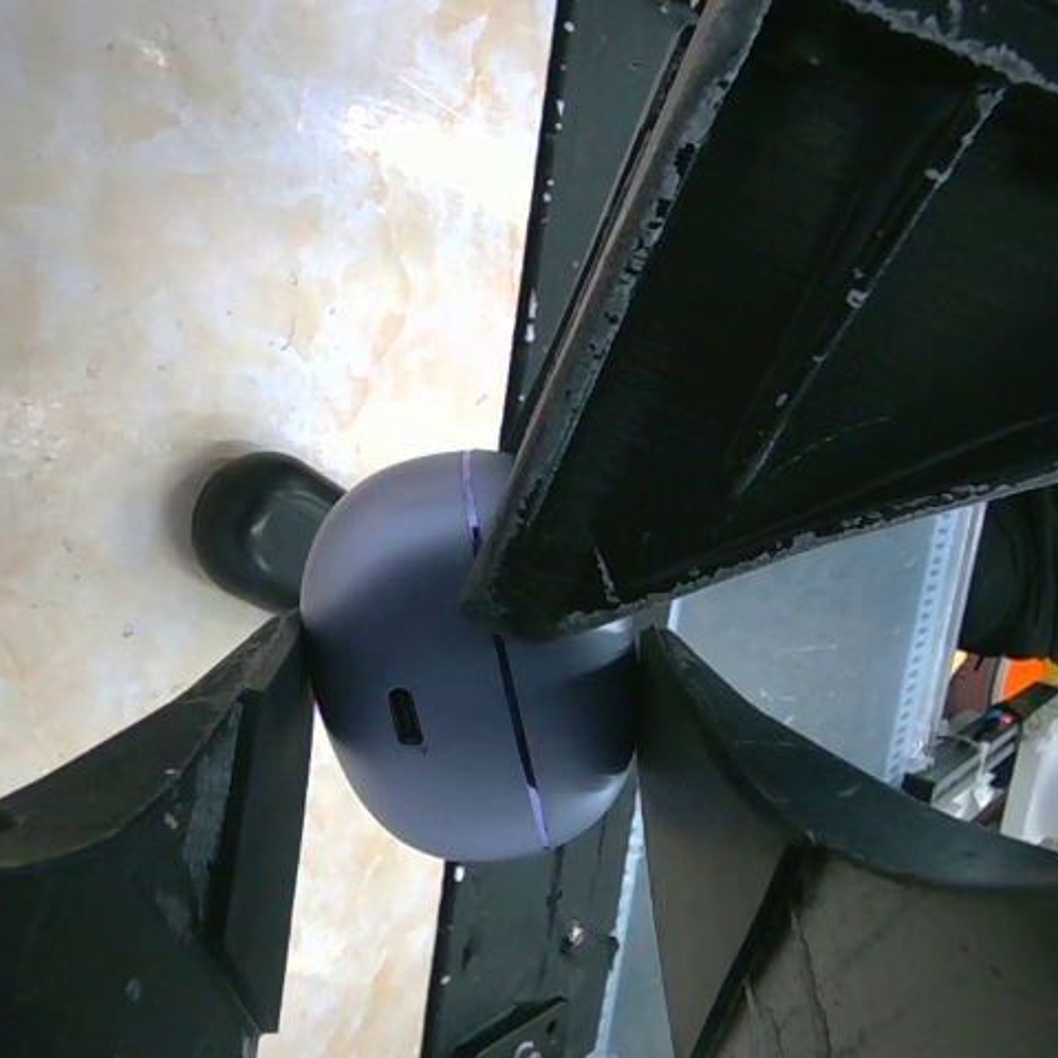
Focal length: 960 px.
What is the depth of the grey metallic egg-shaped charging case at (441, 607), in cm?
14.0
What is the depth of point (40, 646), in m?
0.227
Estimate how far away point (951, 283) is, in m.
0.094
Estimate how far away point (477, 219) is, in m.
0.304
